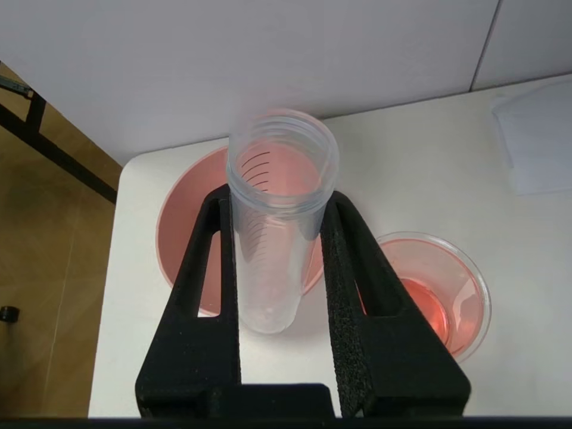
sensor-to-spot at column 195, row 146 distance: 43.5 centimetres
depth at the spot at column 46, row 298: 125.6 centimetres
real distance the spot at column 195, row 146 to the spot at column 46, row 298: 116.2 centimetres
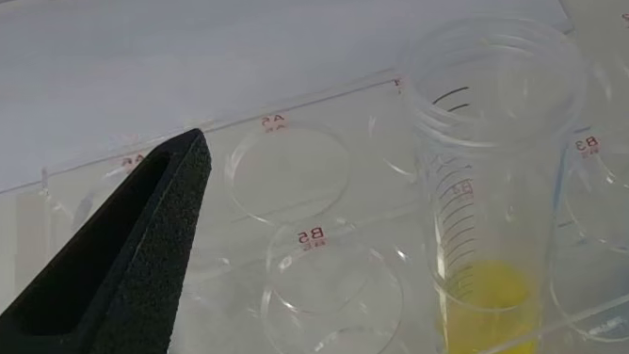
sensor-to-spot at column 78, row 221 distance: 24.0 centimetres
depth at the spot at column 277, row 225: 22.5 centimetres
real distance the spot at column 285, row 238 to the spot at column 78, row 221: 7.9 centimetres
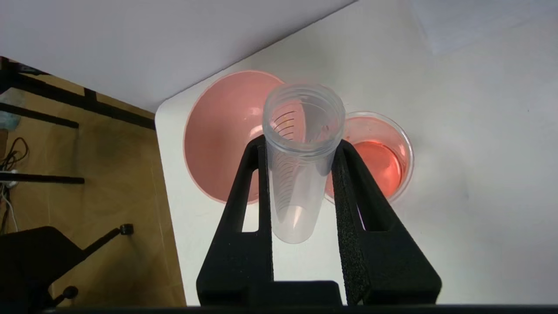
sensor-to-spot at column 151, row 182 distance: 141.1 centimetres
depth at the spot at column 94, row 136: 162.8 centimetres
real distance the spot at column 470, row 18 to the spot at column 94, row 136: 183.7 centimetres
